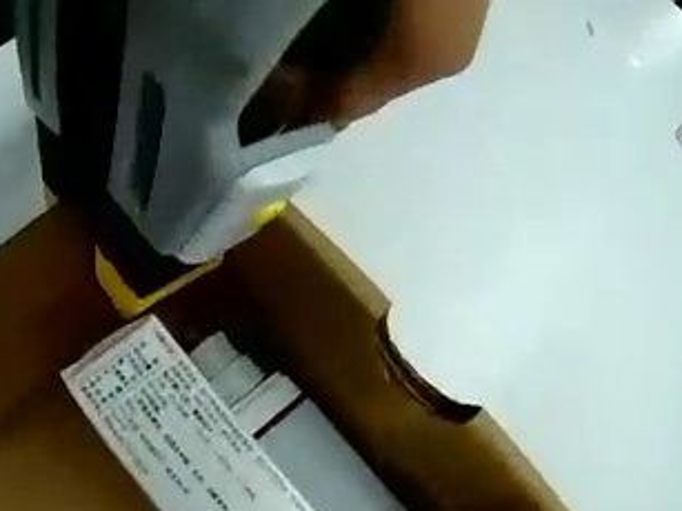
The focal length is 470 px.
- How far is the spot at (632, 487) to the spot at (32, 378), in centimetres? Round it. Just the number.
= 29
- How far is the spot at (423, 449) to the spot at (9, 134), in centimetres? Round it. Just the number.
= 24
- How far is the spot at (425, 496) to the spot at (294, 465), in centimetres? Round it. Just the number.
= 4
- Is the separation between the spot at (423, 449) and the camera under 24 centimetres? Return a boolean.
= True
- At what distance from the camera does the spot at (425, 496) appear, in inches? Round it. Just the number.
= 5
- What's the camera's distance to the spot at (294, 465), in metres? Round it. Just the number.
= 0.13
